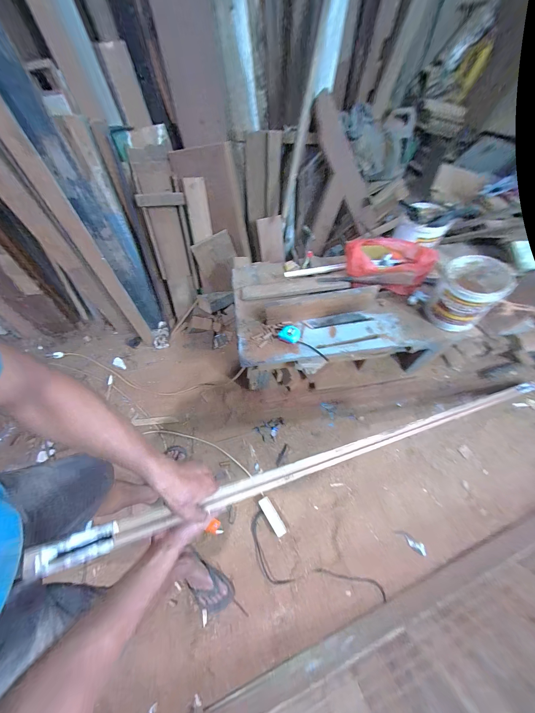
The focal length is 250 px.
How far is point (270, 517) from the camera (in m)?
1.043
